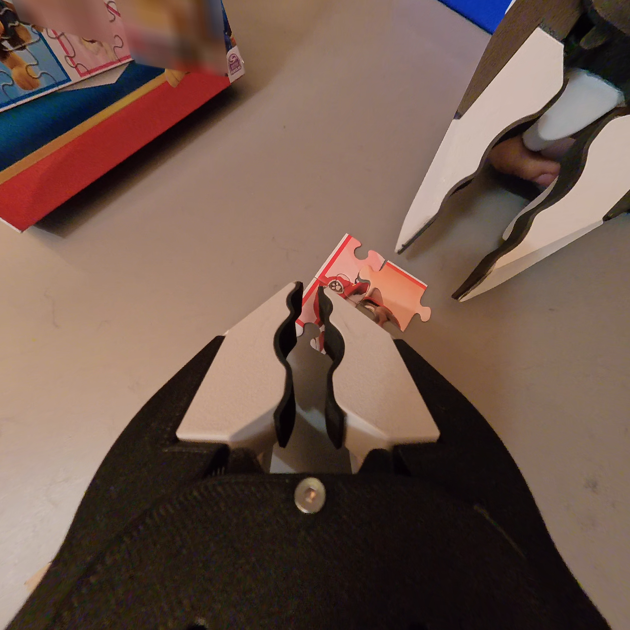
farther from lens, the spot at pixel column 488, row 176 or the spot at pixel column 556, row 513	The spot at pixel column 488, row 176.
3D dist the spot at pixel column 629, row 100 to the spot at pixel column 575, row 574	0.231 meters.
the spot at pixel column 575, row 574 z-depth	0.141 meters.
front-most of the spot at pixel column 384, row 175, the spot at pixel column 599, row 118	The spot at pixel column 599, row 118.
